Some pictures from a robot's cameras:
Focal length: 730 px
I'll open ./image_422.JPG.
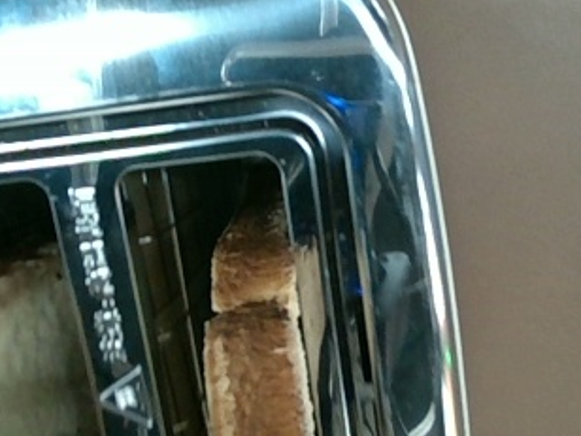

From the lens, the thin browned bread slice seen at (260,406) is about 13.3 centimeters away.
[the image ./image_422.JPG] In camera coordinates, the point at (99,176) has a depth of 16.1 centimeters.
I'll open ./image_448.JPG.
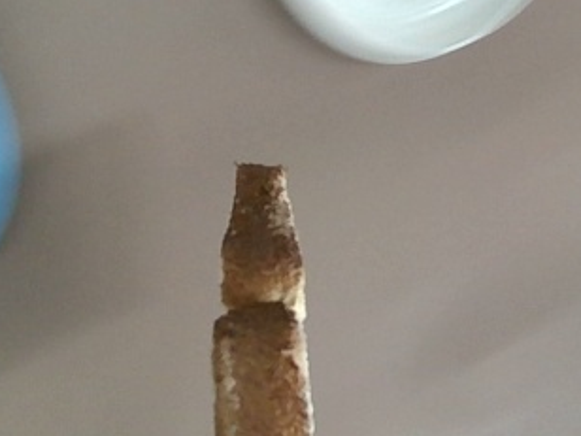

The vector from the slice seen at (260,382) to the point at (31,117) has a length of 28.4 centimeters.
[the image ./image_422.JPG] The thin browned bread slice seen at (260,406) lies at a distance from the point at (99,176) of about 6.3 centimeters.
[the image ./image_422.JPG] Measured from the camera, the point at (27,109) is 15.8 centimeters away.
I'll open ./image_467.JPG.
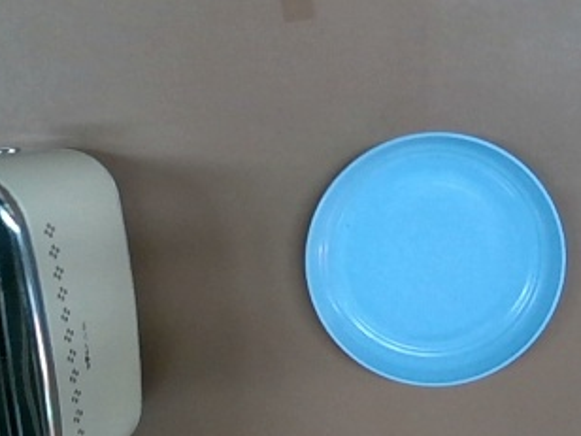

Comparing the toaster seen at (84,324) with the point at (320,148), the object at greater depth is the point at (320,148).
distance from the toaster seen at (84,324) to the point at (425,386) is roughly 26.7 centimeters
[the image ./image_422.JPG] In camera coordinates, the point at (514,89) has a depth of 31.9 centimeters.
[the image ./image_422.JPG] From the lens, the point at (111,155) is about 15.9 centimeters away.
